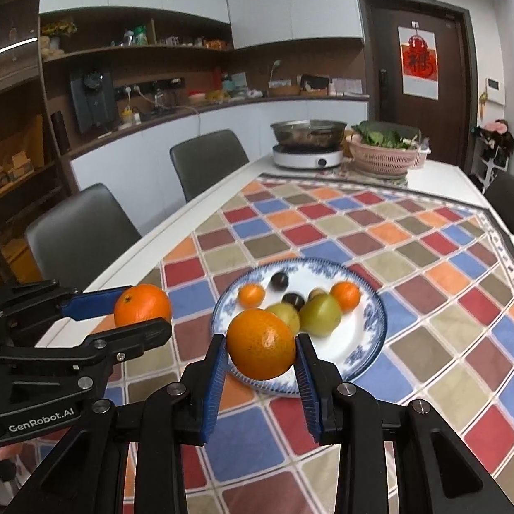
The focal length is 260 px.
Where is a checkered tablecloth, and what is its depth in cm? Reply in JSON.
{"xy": [443, 277], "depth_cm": 33.4}
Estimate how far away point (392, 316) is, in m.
0.297
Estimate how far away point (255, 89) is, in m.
1.852
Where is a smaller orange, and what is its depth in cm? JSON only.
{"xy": [261, 344], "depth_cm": 10.6}
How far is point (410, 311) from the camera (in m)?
0.297
